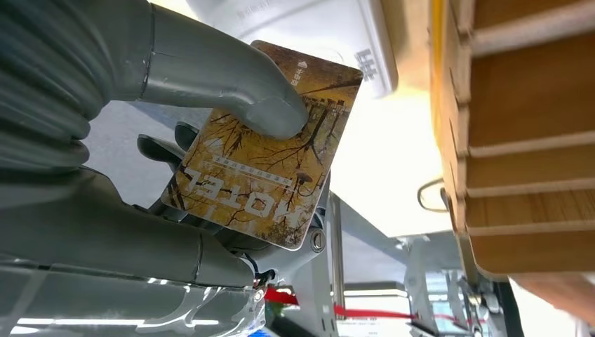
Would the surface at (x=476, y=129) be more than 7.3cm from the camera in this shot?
Yes.
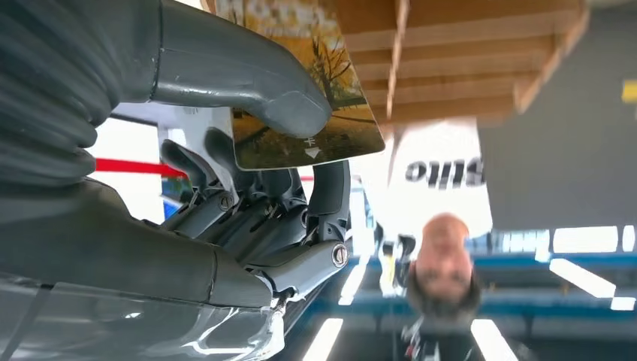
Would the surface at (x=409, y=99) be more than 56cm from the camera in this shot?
No.
